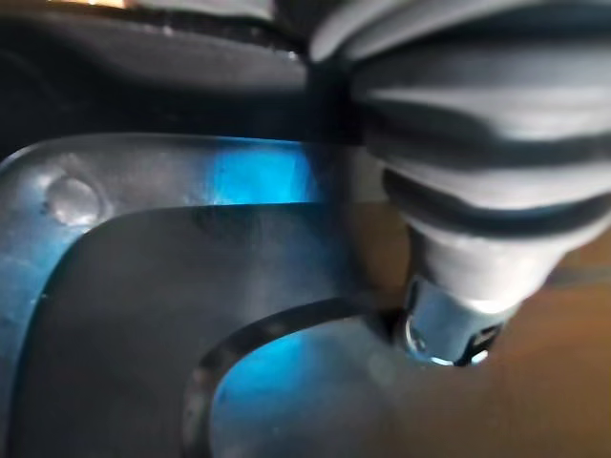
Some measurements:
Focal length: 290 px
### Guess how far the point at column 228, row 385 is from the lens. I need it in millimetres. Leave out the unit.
109

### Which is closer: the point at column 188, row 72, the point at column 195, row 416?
point at column 188, row 72

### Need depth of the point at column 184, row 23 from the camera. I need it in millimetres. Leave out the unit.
71

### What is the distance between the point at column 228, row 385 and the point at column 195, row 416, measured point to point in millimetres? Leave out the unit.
17

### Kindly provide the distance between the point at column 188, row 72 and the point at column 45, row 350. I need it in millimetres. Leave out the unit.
93

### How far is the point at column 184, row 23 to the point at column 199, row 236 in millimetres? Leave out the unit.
64

